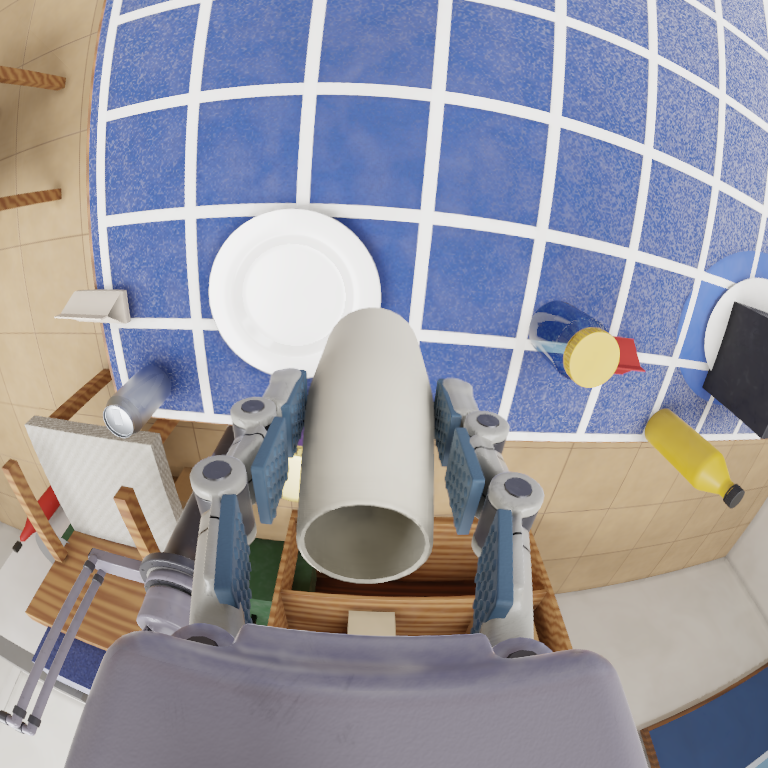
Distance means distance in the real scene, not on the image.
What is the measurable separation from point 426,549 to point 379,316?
0.118 metres

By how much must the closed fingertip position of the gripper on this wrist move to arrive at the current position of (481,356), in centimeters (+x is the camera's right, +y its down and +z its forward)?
(13.8, -5.1, 38.0)

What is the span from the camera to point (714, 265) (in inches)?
17.51

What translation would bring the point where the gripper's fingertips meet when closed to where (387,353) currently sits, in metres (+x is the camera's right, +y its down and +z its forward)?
(0.006, -0.025, 0.007)

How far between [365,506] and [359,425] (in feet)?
0.136

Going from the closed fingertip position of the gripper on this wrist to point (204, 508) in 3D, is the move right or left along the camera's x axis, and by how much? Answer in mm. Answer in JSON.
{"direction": "left", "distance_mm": 40}

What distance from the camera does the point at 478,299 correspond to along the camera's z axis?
483 mm

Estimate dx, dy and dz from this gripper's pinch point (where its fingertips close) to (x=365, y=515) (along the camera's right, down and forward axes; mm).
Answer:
(-1, 32, -8)

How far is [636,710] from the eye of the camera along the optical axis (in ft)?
4.266

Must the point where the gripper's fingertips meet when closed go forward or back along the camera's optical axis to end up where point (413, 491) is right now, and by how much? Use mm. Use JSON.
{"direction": "back", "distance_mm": 43}

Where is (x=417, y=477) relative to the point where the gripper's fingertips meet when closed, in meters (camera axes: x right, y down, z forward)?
(0.014, 0.011, -0.038)

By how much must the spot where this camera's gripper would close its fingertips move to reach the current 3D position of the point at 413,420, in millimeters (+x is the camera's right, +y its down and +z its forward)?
(14, -2, -18)

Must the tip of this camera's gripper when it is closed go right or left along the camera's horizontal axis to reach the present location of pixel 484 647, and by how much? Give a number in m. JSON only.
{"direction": "right", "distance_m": 0.020}

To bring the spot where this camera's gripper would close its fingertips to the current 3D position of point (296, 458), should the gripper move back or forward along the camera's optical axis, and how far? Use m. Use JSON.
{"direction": "forward", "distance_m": 0.291}

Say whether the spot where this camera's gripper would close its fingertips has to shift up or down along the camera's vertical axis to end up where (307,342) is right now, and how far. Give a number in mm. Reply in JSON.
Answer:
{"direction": "up", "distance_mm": 67}

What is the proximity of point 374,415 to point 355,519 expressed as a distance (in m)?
0.041

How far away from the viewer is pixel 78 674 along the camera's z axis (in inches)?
26.55

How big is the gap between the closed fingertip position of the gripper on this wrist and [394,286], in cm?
36.1

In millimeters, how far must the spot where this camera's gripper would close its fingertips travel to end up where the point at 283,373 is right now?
36

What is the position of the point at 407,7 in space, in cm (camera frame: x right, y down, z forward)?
(2.8, -44.1, 30.7)
